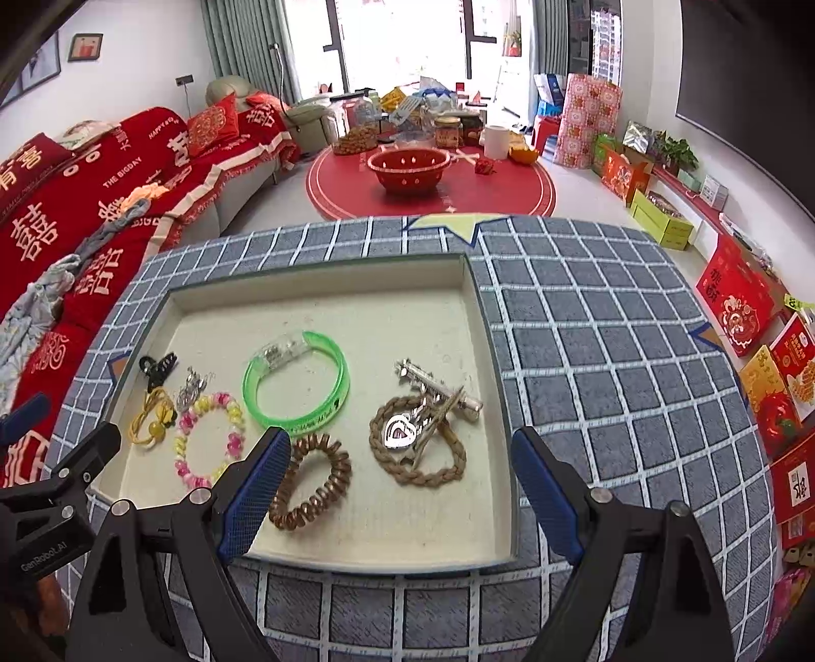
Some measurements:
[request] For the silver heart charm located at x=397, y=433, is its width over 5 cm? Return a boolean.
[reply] False
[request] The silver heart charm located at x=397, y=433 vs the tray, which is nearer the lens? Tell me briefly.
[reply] The silver heart charm, it seems.
